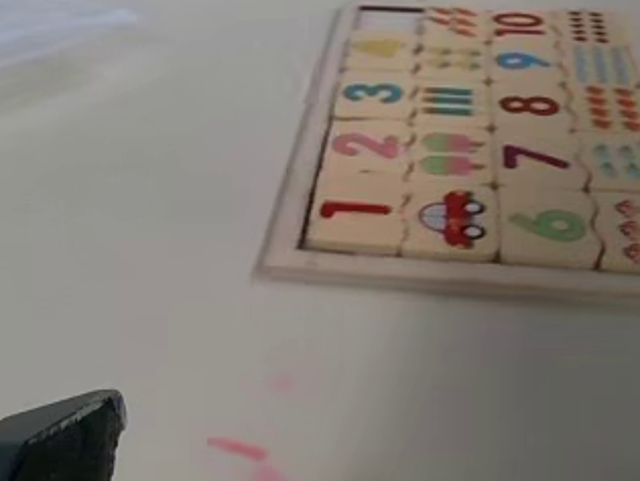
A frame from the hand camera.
> I want to know how far the surface at (297, 49) is from the camera. I need it in inches. Answer in a sentence.
The z-distance from the camera to the surface at (297, 49) is 13.5 in.
> How far off is the surface at (240, 419) from whoever took this picture, in inches? Answer in a sentence.
Seen from the camera, the surface at (240, 419) lies at a depth of 7.2 in.
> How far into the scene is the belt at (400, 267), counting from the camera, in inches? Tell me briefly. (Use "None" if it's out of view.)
None
